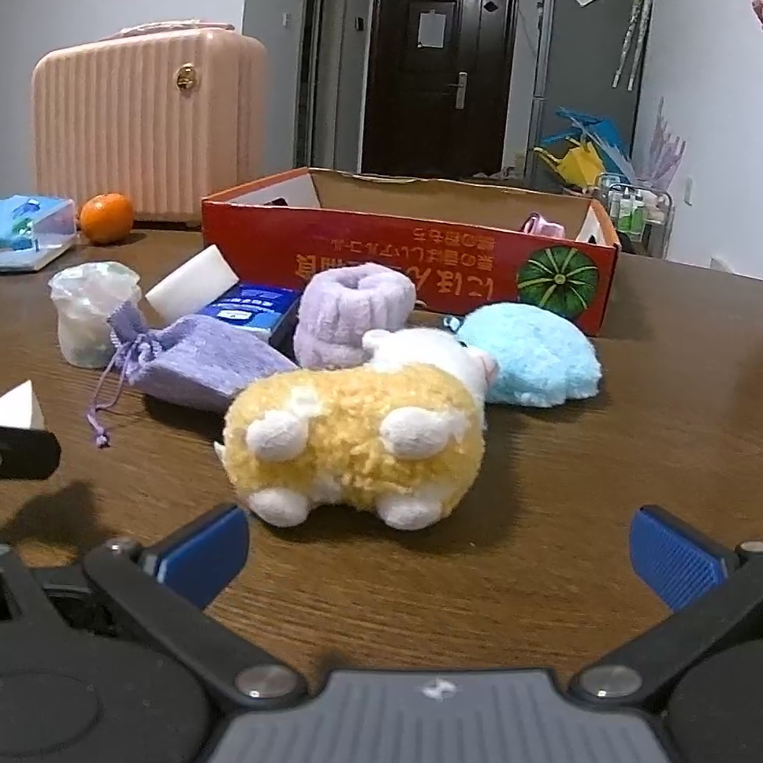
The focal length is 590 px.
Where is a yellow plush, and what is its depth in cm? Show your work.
Pixel: (354, 445)
Endpoints: (224, 424), (485, 431)
Span in pixels = √((485 - 224)² + (431 - 424)²) = 261 px
Actual span ≈ 9.9 cm
Depth = focal length × actual span / span in pixels = 590 × 9.9 / 261 = 22.4 cm
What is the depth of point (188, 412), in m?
0.285
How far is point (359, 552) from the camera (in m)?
0.212
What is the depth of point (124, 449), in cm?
24.9
